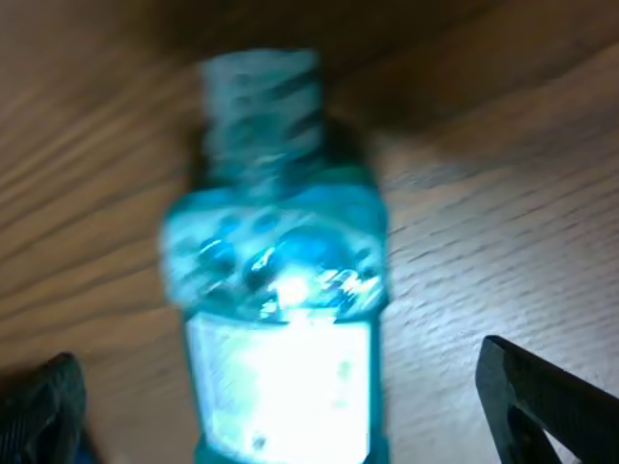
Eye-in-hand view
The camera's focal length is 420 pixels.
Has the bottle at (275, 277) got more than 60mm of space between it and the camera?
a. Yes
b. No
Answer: a
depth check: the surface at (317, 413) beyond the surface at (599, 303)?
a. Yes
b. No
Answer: b
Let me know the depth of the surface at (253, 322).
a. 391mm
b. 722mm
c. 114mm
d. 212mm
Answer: c
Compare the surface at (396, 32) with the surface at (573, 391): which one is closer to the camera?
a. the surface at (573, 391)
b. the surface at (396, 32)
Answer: a
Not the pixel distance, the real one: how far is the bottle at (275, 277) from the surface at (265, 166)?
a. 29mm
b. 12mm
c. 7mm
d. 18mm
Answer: a
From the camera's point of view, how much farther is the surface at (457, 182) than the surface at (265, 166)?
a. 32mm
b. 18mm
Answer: a
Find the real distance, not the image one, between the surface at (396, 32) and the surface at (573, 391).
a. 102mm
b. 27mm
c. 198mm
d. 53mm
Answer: a
